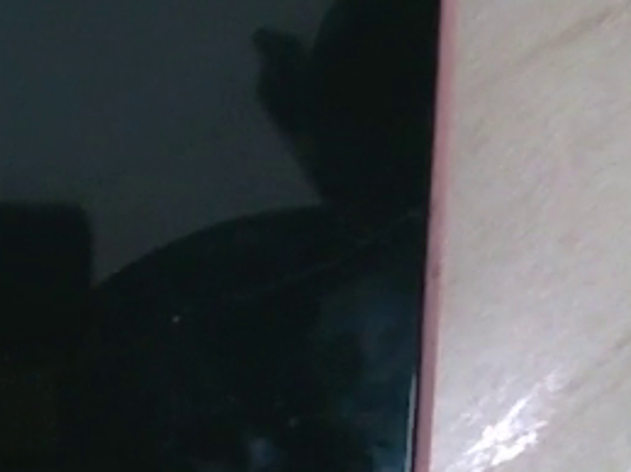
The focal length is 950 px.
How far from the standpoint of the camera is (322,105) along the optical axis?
13.4 cm

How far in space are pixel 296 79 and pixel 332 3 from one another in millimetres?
12

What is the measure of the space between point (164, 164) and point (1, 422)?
0.04 metres

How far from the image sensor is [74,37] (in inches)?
4.80

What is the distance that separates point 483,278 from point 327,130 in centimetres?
3.6

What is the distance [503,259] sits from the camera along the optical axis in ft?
0.49

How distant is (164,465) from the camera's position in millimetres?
125

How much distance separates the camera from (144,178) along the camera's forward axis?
0.408ft

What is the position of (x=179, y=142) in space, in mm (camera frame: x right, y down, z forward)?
(-18, -12, 126)

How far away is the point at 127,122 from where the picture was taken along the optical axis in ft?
0.41

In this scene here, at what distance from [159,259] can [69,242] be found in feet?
0.04

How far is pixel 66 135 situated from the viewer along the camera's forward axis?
12.1 cm

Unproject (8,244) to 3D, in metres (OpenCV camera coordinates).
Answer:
(-0.039, 0.001, 0.119)

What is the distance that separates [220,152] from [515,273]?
2.08 inches

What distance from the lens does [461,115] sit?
0.489 feet

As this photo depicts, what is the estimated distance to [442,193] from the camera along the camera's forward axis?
5.60 inches

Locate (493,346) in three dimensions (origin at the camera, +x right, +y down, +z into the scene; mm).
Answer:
(28, 18, 150)
